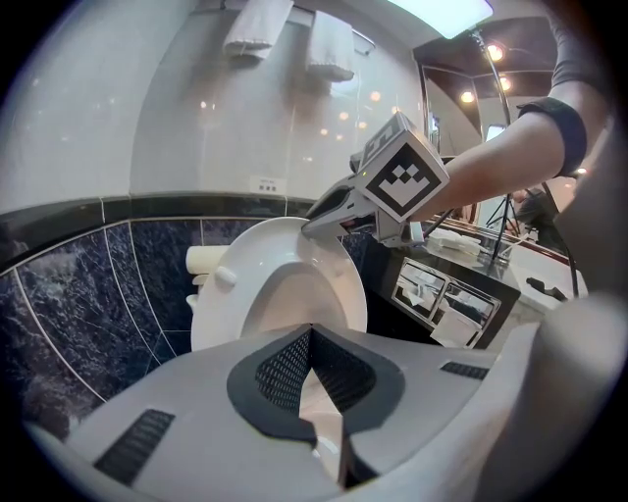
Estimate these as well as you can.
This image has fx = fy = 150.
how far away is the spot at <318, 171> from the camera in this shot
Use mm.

About 433mm.

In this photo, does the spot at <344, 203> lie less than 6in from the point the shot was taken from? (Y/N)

N.

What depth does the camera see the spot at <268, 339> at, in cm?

About 8.2cm.

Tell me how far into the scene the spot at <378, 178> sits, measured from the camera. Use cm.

About 11.2cm.

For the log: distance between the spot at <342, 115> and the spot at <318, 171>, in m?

About 0.231m.

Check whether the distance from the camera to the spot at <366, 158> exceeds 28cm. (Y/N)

N.

